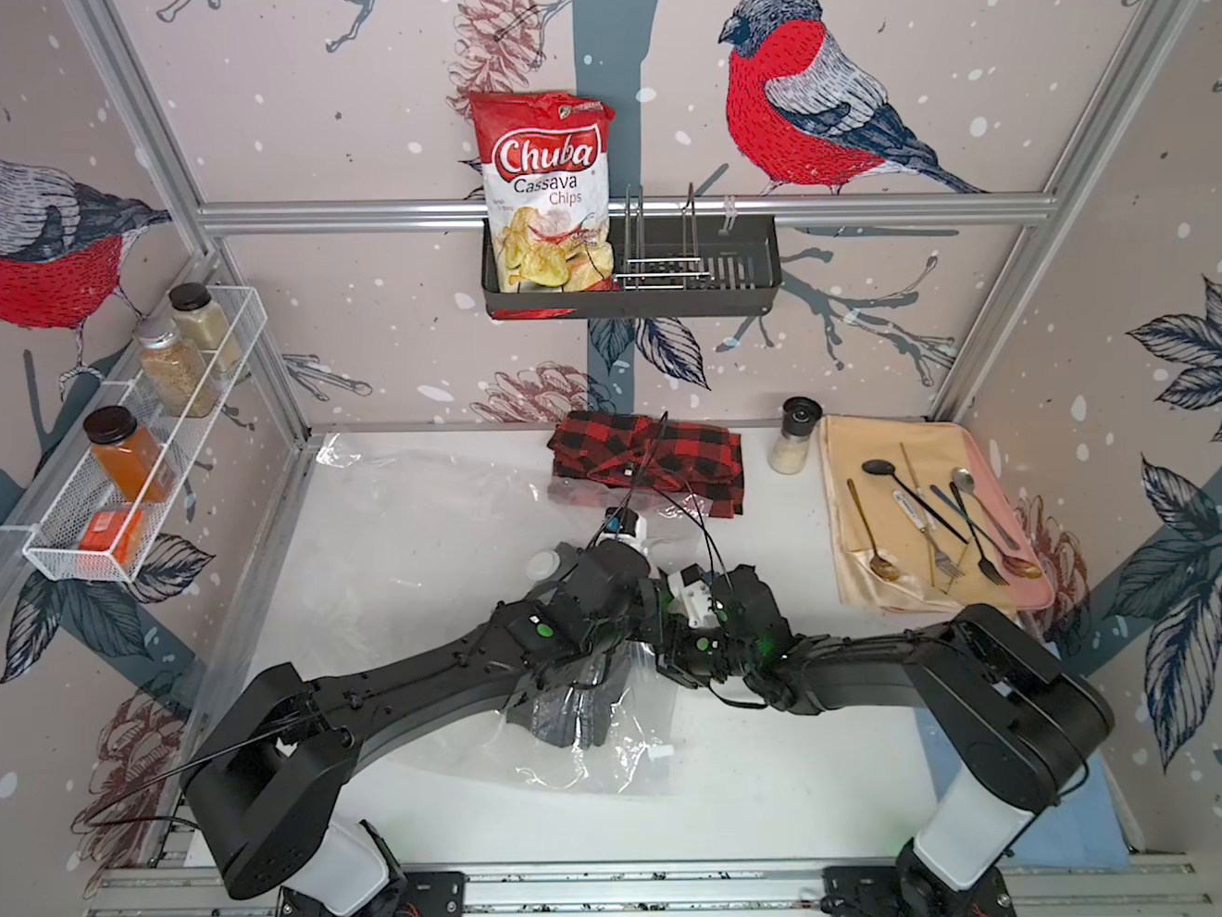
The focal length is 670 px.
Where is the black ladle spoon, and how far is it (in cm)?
(878, 468), 115.6 cm
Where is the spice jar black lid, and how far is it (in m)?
(198, 318), 0.815 m
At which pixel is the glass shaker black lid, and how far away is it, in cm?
(792, 449), 113.9 cm
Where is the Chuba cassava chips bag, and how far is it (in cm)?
(550, 189), 82.6 cm
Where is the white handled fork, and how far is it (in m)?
(909, 508), 1.092 m
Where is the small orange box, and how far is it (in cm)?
(109, 529), 68.7 cm
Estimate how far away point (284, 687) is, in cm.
45.7
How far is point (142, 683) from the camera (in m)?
0.856
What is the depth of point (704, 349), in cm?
119.3
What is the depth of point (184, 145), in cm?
89.9
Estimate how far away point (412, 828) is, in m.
0.817
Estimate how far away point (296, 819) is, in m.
0.419
